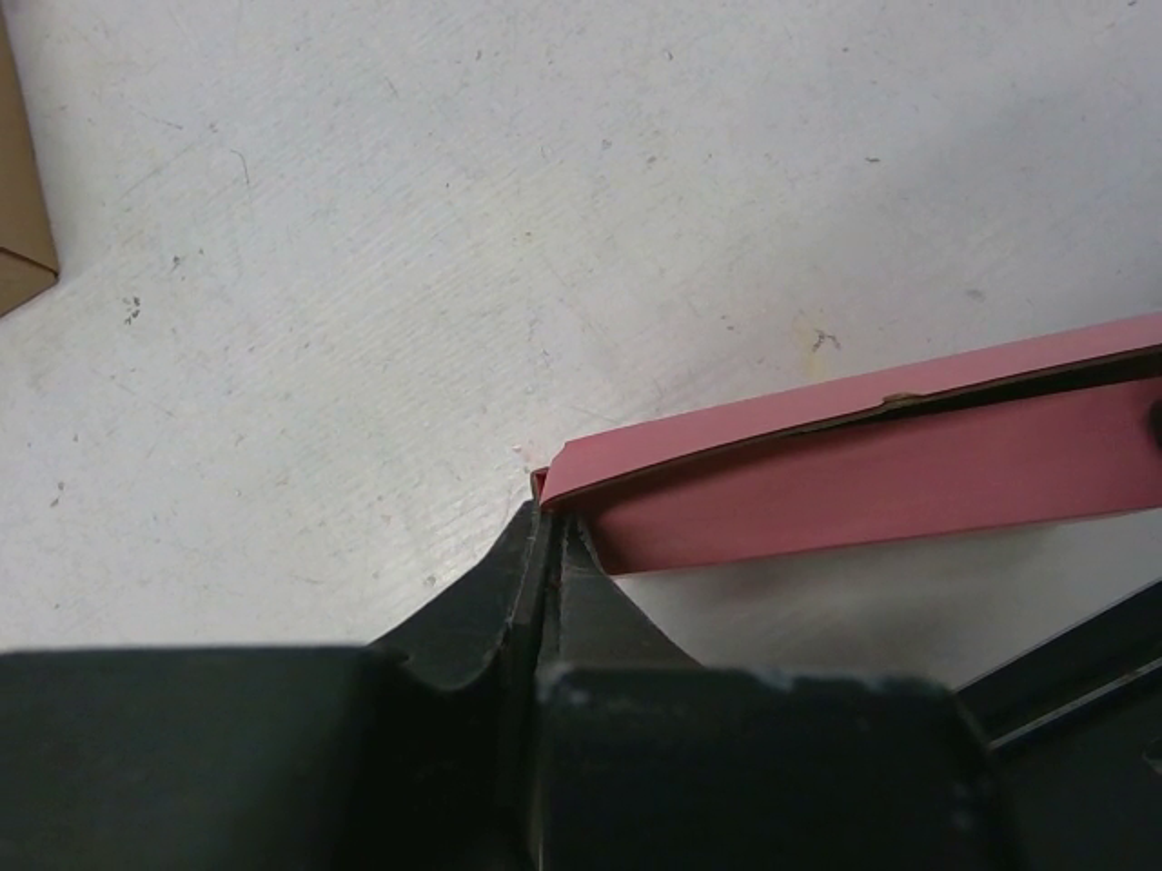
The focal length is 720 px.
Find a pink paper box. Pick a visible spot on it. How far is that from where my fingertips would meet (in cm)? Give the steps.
Where the fingertips would meet: at (553, 526), depth ≈ 14.9 cm
Pink paper box: at (872, 481), depth ≈ 13.2 cm
Ahead = object depth - fingertip depth = 13.2 - 14.9 = -1.7 cm
Right of the fingertips ≈ 6.0 cm
Down from the fingertips ≈ -1.0 cm
Straight-line distance = sqrt(ahead^2 + right^2 + down^2) = sqrt((-1.7)^2 + 6.0^2 + (-1.0)^2) = 6.3 cm
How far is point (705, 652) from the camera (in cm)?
21.2
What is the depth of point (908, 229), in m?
0.21
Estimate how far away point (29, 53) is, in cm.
31.3
